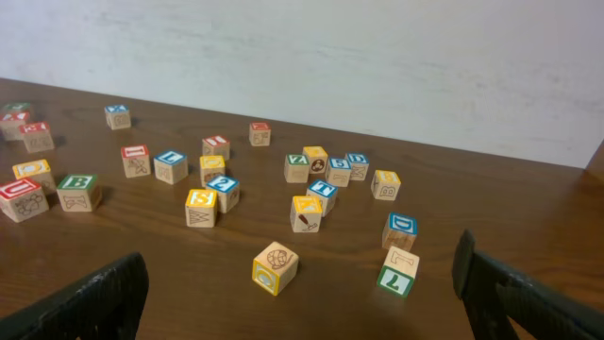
<question>Set the gripper width for the skewed yellow cube at (276, 261): how wide is it? Use a full sentence.</question>
<answer>Side to side, the width of the skewed yellow cube at (276, 261) is about 0.036 m.</answer>
<question>Please report the distance between the lens and the skewed yellow cube at (276, 261). Use a full sentence.</question>
<answer>From where the picture was taken, the skewed yellow cube at (276, 261) is about 0.271 m away.</answer>
